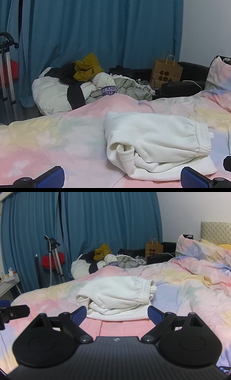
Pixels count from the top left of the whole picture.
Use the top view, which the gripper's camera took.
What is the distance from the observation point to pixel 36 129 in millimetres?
658

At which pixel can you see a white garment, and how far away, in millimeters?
[155,145], 482 millimeters

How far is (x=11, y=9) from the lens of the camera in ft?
4.426

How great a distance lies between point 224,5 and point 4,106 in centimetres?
237.8

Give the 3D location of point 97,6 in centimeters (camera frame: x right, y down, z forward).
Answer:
(-17.8, -87.3, 164.2)

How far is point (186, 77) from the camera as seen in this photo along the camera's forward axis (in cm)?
181.4

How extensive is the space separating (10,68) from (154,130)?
1278mm

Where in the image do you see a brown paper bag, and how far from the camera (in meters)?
[166, 73], 1.841 meters

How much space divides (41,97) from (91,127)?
2.366 feet

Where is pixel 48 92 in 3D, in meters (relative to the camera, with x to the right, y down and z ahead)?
(-0.493, -0.025, 1.279)

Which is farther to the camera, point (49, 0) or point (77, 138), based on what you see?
point (49, 0)

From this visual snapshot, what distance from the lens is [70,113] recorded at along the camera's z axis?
0.783m

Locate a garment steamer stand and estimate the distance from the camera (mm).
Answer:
[5,69], 1345 mm

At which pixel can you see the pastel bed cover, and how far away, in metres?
[24,150], 0.533 metres

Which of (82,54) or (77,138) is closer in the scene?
(77,138)

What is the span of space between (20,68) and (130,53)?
1.128 meters

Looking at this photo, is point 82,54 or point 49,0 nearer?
point 49,0

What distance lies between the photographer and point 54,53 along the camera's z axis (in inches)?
63.80

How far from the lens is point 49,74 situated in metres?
1.545

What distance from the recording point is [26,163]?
1.542ft

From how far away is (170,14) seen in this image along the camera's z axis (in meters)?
1.997
